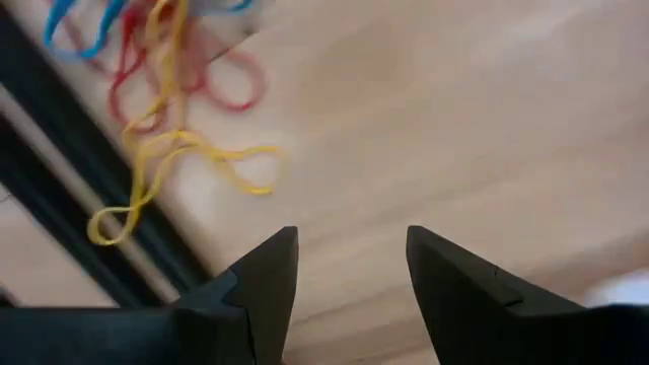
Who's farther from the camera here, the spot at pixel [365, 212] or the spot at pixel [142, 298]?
the spot at pixel [142, 298]
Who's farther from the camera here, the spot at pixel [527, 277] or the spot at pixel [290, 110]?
the spot at pixel [527, 277]
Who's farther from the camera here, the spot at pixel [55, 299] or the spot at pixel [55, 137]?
the spot at pixel [55, 299]
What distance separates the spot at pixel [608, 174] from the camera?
18.5 cm
